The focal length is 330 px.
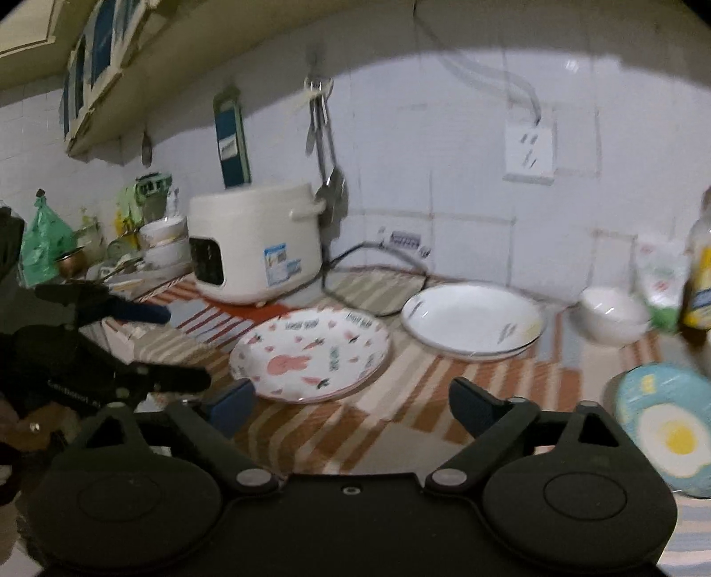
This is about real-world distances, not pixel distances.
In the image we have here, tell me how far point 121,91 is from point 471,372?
111.7 centimetres

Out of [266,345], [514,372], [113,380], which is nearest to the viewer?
[113,380]

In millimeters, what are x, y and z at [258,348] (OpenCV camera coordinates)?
(-125, 56, 439)

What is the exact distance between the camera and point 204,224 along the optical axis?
0.52 m

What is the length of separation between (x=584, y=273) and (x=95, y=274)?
5.306ft

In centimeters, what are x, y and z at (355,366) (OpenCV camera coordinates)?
(0.7, 7.2, 39.8)

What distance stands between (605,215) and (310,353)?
0.51m

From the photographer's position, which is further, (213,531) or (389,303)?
(389,303)

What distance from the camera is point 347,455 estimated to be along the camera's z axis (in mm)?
283

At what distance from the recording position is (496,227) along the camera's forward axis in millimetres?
529

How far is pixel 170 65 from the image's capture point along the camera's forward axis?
588 millimetres

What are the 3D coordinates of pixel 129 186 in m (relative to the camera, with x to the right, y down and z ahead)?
(-0.809, -0.444, 0.956)

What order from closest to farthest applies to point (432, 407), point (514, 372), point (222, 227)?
point (432, 407), point (514, 372), point (222, 227)

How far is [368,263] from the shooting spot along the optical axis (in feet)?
2.34

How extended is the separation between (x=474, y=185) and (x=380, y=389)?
0.39 meters

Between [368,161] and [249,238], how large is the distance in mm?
282

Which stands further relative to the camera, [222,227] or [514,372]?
[222,227]

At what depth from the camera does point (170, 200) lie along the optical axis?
105.3 cm

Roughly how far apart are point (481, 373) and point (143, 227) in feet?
3.23

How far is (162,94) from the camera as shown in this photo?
0.80 m

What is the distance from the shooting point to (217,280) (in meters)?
0.56

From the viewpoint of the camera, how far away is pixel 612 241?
0.41m

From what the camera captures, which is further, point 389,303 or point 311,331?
point 389,303
